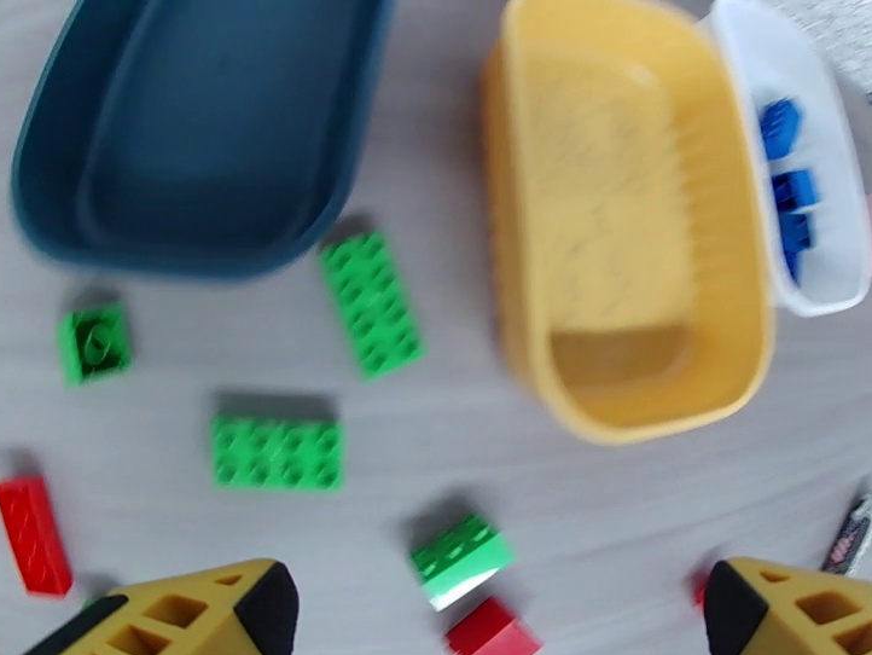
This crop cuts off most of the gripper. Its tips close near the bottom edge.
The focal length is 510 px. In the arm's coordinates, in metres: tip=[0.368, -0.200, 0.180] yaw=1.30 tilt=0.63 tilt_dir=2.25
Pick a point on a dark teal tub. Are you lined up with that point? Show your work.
Dark teal tub: pixel (216, 133)
Going straight down, the gripper lands at: (354, 459)
Offset right in the picture ~ -0.082 m
Offset up in the picture ~ 0.163 m
Picture right, in the arm's axes = (cos(yaw), sin(yaw)) = (cos(1.30), sin(1.30)) = (0.267, 0.964)
Picture up, in the arm's axes = (-sin(yaw), cos(yaw)) = (-0.964, 0.267)
Move = offset right * picture right + offset up * picture up = -0.082 * (0.267, 0.964) + 0.163 * (-0.964, 0.267) = (-0.179, -0.036) m
Goal = tip + move = (0.368, -0.200) + (-0.179, -0.036) = (0.189, -0.236) m
Distance to move = sqrt((-0.179)**2 + (-0.036)**2) = 0.183 m
Lined up (within 0.02 m)? 0.183 >= 0.02, so no
